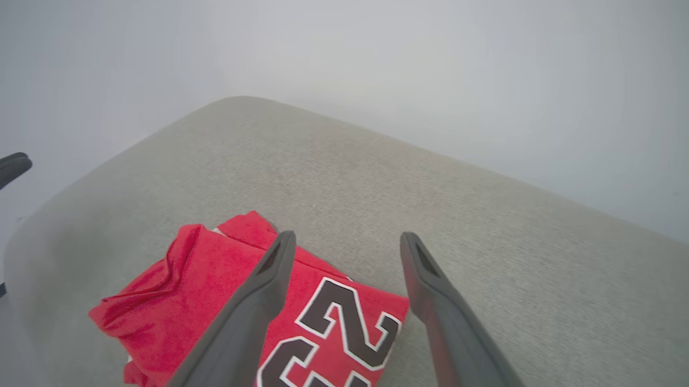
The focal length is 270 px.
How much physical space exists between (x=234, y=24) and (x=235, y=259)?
663 millimetres

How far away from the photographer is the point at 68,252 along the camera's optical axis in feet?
1.081

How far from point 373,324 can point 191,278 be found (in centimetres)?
16.0

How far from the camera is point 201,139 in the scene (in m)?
0.471

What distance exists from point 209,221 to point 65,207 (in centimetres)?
26.1

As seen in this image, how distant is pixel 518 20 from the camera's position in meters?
0.375

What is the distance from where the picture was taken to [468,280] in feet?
0.817

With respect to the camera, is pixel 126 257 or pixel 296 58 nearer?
pixel 126 257

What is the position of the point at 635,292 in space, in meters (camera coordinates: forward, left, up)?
(0.236, -0.274, -0.094)

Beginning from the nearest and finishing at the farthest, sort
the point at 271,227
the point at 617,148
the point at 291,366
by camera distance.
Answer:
the point at 291,366 → the point at 271,227 → the point at 617,148

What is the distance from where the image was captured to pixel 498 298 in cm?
23.7

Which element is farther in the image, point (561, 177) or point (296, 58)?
point (296, 58)

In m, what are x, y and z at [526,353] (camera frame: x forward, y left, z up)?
(0.207, -0.146, -0.129)

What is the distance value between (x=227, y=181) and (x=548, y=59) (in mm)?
500

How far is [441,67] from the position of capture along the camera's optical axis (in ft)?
1.580

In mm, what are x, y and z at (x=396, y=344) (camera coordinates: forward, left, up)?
(219, -44, -126)

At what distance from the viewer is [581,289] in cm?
23.9

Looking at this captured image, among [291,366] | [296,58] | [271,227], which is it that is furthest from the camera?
[296,58]

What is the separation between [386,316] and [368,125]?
1.744 feet

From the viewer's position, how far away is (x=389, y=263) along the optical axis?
0.266 meters

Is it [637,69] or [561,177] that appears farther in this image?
[561,177]

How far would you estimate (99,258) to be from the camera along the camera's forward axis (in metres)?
0.318

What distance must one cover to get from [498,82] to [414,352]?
43.8cm
